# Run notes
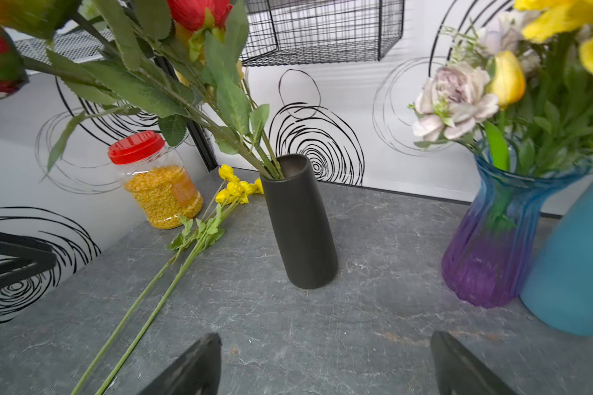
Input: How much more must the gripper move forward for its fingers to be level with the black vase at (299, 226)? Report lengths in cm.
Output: 22.9 cm
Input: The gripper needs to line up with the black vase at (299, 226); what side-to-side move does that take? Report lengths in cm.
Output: Left 4.1 cm
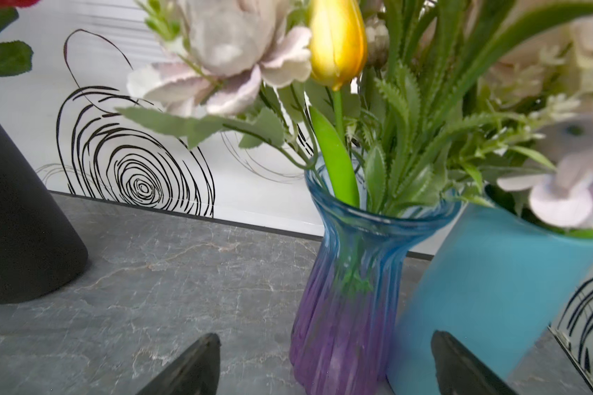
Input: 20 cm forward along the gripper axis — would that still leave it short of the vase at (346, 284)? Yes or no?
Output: No
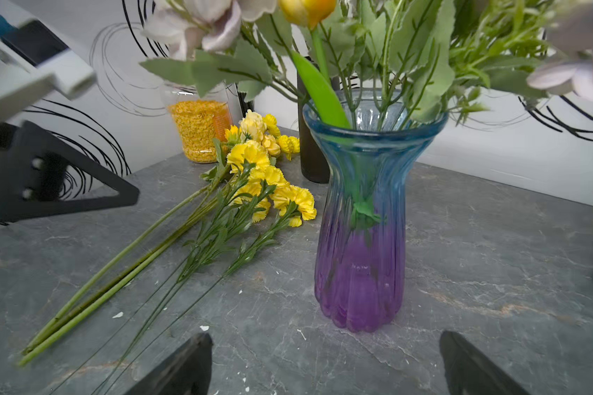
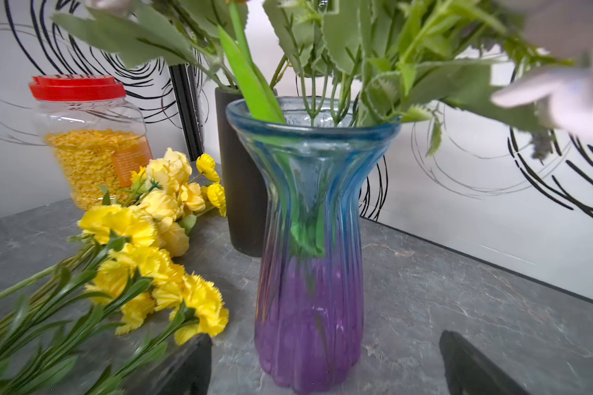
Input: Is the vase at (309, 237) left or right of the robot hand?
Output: Left
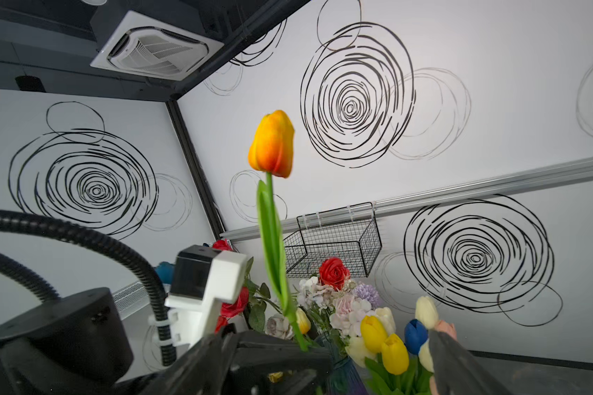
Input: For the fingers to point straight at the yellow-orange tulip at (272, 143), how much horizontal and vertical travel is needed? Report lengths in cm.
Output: Left 3.8 cm and up 5.4 cm
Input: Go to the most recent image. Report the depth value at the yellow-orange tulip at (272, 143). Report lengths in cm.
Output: 16.0 cm
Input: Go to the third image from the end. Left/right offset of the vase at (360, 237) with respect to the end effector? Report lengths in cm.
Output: Right 2.8 cm
